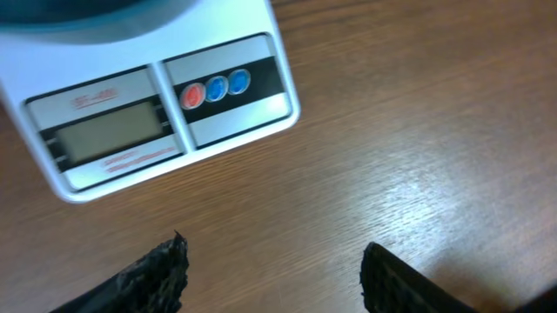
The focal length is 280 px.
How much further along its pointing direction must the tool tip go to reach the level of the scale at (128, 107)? 3.4 inches
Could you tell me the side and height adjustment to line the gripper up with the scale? 3.4 inches left and 1.1 inches up
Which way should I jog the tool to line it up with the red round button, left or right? left
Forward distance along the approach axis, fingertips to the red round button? 3.9 inches
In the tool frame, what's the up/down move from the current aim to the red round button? 1.1 inches up
